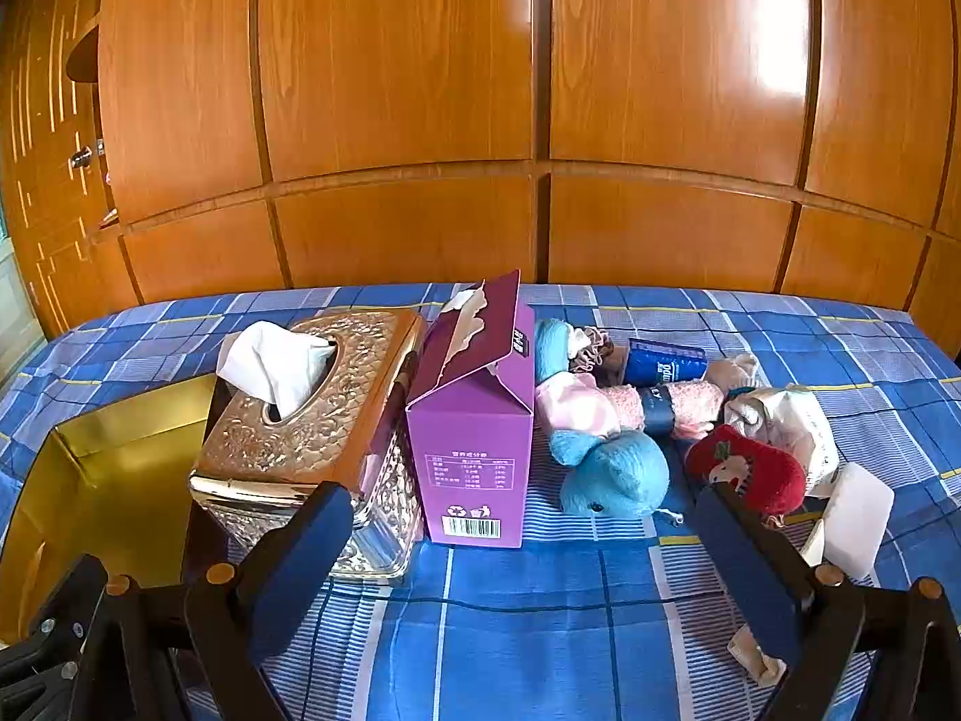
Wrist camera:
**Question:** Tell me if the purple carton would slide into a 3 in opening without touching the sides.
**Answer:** yes

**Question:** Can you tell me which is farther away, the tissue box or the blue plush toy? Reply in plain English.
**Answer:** Comparing the blue plush toy and the tissue box, the more distant object is the blue plush toy.

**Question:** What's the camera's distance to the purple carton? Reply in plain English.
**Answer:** Relative to the camera, the purple carton sits at a depth of 7.7 in.

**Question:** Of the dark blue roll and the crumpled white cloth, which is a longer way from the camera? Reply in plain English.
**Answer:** For the dark blue roll versus the crumpled white cloth, the deeper object is the dark blue roll.

